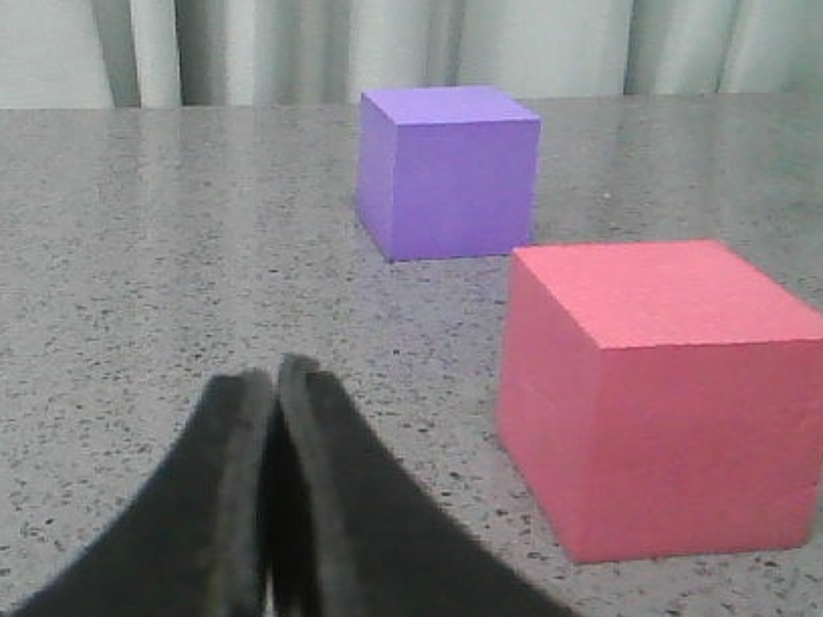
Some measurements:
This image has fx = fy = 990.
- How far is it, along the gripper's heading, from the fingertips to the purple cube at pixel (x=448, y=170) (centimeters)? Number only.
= 28.8
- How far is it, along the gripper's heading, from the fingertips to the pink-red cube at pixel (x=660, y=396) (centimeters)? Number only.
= 10.4
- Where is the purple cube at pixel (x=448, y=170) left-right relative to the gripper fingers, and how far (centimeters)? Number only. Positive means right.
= 7.8
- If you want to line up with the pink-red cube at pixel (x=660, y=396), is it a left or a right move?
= right
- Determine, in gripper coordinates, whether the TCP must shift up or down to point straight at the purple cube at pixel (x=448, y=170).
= down
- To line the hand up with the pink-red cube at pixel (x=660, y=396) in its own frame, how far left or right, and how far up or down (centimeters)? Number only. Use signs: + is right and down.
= 9.2, 4.9
